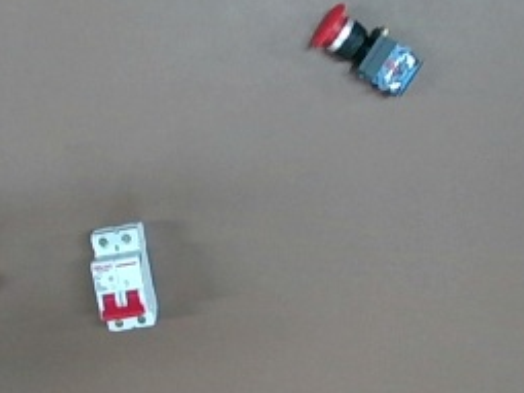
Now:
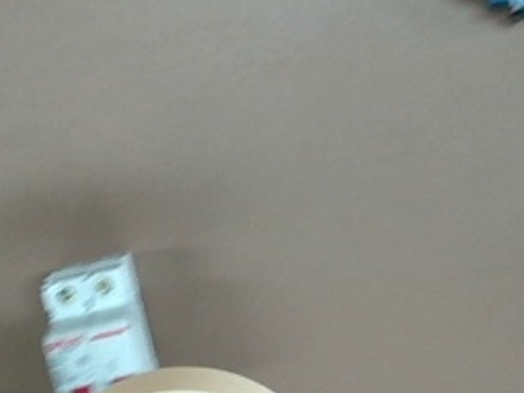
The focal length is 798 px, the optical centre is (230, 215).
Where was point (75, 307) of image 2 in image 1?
[108, 249]
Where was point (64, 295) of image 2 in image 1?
[103, 241]
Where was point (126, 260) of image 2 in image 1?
[140, 225]
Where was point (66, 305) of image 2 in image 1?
[104, 247]
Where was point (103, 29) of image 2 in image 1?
[136, 86]
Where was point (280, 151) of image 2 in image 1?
[238, 165]
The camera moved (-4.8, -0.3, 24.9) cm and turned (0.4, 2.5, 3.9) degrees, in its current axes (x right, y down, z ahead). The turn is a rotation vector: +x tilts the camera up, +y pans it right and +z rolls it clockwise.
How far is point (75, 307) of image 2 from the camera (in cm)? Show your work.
In image 1: (108, 249)
Lens distortion: small
Corrected for the turn = (108, 249) rotated by (-0.4, -2.5, -3.9) degrees = (75, 264)
Disparity in y = 264 - 307 = -43 px
Pixels from centre = 264 - 215 = 49 px
Depth = (focal length * move down - pixels from centre * move ahead) / disparity = (798 * (-0.3) - 49 * 24.9) / (-43) = (-239.4 - 1220.1) / (-43) = -1459.5 / (-43) = 33.9 cm
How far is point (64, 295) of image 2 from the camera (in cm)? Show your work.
In image 1: (103, 241)
Lens distortion: small
Corrected for the turn = (103, 241) rotated by (-0.4, -2.5, -3.9) degrees = (69, 257)
Disparity in y = 257 - 295 = -38 px
Pixels from centre = 257 - 215 = 42 px
Depth = (focal length * move down - pixels from centre * move ahead) / disparity = (798 * (-0.3) - 42 * 24.9) / (-38) = (-239.4 - 1045.8) / (-38) = -1285.2 / (-38) = 33.8 cm
